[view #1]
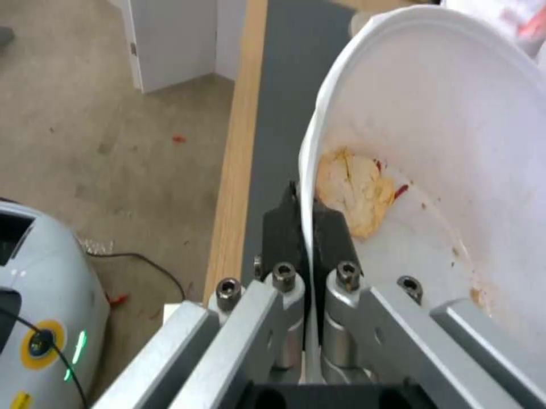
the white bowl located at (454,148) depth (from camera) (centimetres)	20
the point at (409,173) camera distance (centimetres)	22
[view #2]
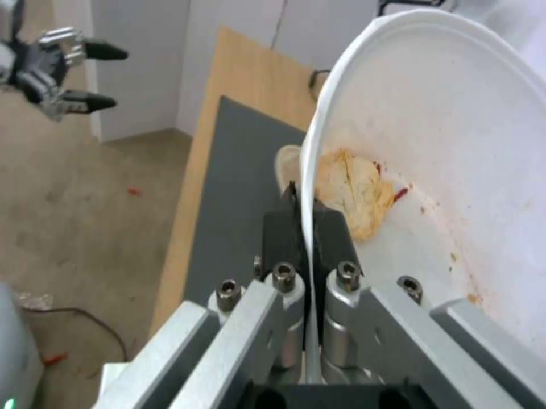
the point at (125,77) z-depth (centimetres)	128
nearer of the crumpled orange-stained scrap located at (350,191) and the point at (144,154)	crumpled orange-stained scrap located at (350,191)
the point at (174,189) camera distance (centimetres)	144
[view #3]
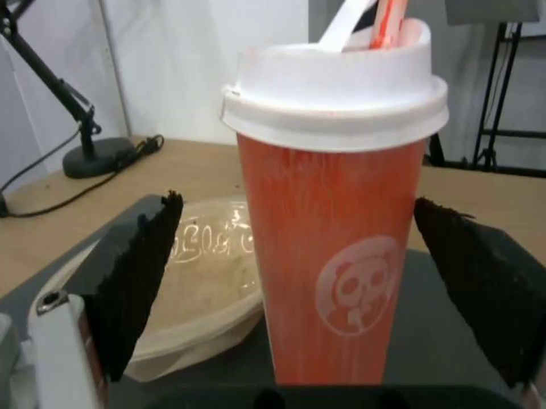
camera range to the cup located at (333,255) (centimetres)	11
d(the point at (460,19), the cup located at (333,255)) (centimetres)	184
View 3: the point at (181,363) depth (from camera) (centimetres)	23
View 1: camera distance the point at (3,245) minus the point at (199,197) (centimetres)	-46
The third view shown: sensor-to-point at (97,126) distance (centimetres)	61
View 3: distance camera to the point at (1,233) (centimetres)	43
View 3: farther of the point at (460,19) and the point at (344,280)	point at (460,19)
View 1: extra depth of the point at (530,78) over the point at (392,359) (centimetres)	10
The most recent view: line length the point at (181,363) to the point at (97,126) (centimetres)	54
